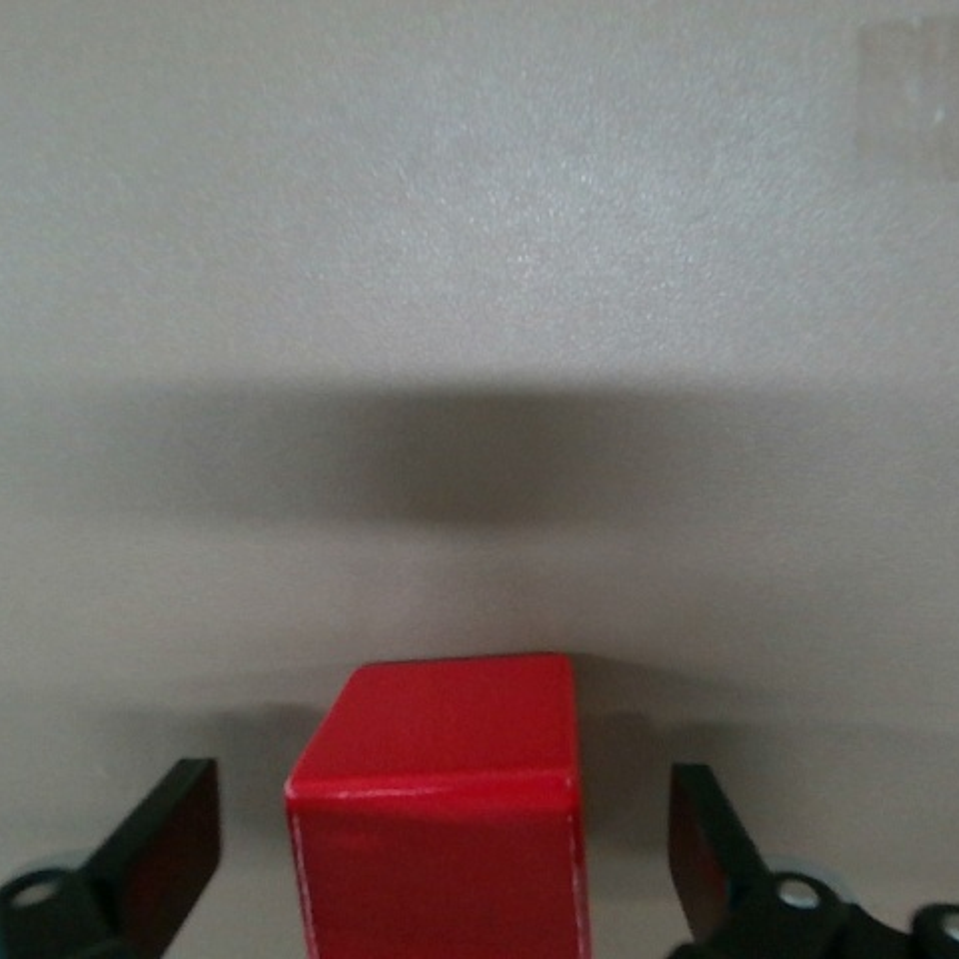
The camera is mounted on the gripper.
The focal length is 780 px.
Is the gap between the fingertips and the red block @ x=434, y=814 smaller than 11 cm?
yep
